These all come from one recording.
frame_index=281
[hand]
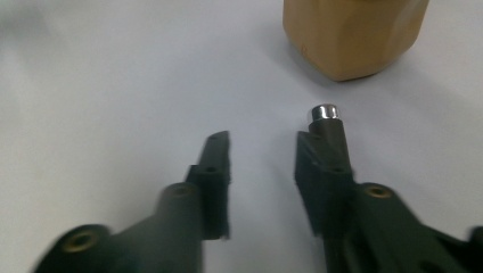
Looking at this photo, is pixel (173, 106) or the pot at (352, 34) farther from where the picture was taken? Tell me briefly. pixel (173, 106)
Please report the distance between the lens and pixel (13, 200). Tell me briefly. Somewhere near 17.2 centimeters.
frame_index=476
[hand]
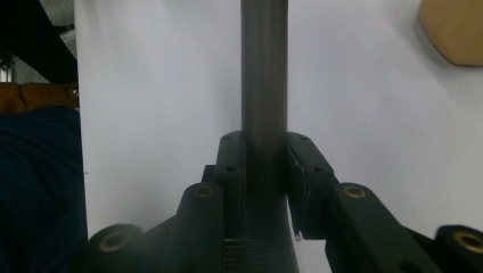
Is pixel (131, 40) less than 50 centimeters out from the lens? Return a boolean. True
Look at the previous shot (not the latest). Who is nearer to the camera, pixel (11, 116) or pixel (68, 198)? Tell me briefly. That would be pixel (68, 198).
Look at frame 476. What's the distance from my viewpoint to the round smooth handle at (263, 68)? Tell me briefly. Depth: 7.7 centimeters.
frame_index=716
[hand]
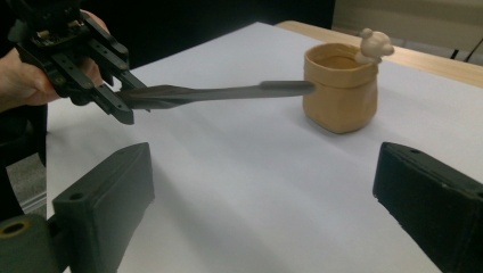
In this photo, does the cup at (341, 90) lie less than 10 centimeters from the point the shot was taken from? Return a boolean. False
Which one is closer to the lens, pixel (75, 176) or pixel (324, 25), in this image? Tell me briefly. pixel (75, 176)
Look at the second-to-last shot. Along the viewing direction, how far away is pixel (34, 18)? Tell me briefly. Roughly 32.1 centimeters.
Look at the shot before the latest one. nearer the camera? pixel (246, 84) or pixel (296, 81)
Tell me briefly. That's pixel (246, 84).
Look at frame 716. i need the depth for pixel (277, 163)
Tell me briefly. Looks like 26.5 centimeters.
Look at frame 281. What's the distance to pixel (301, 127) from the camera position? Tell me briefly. Depth: 15.6 centimeters.
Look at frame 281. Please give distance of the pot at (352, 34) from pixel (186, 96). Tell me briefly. approx 11.6 centimeters
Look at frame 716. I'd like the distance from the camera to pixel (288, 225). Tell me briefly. Close to 21.0 centimeters.
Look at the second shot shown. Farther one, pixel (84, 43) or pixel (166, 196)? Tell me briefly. Pixel (84, 43) is further.
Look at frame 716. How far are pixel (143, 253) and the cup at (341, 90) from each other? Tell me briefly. About 23.9 centimeters.
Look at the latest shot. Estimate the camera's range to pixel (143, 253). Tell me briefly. It's 21.1 centimeters away.
